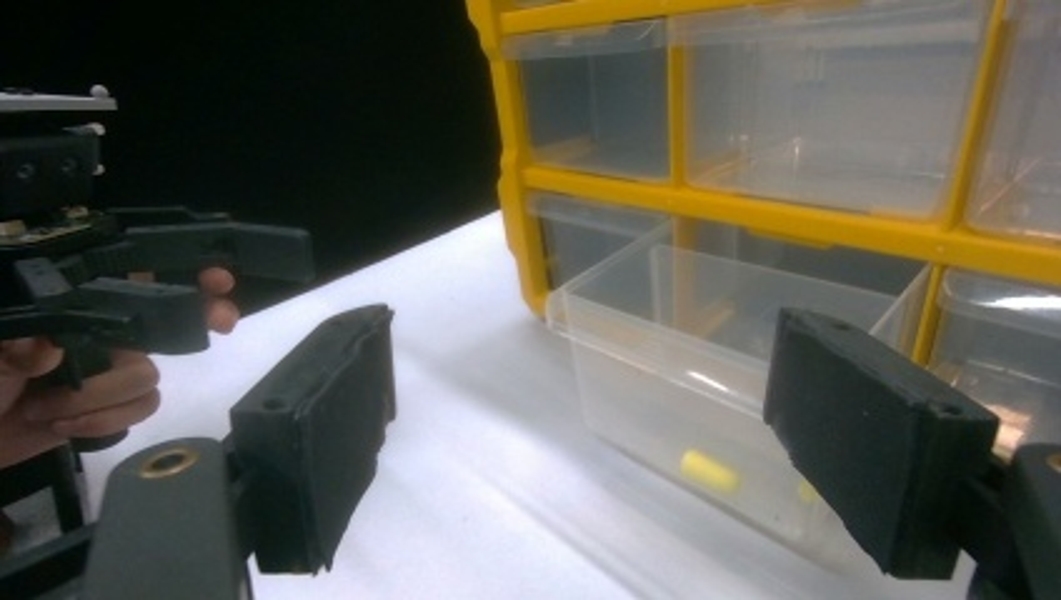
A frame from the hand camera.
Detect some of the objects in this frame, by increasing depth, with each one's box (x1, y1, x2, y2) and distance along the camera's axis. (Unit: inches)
small yellow object: [681, 450, 741, 492]; 8.9 in
yellow storage cabinet: [468, 0, 1061, 560]; 11.1 in

